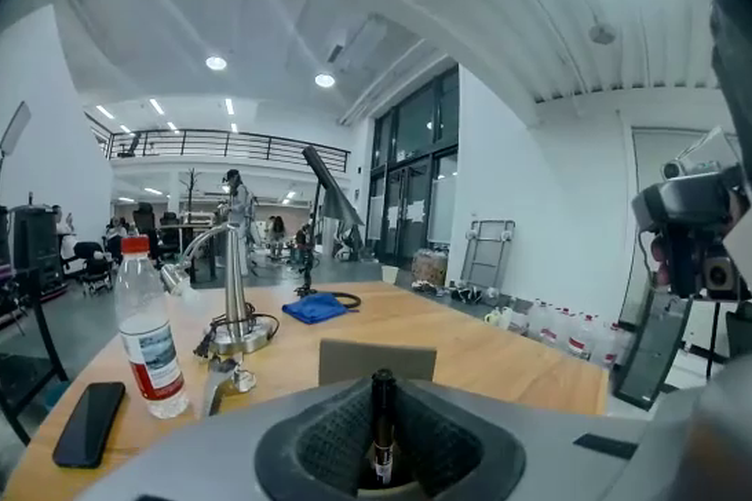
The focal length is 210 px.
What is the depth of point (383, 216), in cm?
509.4
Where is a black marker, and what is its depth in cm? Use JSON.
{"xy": [383, 430], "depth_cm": 9.5}
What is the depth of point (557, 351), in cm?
45.4
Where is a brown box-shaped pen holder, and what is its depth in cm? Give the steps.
Position in the image: (349, 359)
Edge pixels: (318, 362), (434, 362)
Span in pixels = 434 - 318 = 116 px
Real span ≈ 8.2 cm
Distance from the camera = focal length · real span / span in pixels = 210 · 8.2 / 116 = 14.8 cm
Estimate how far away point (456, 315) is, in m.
0.696
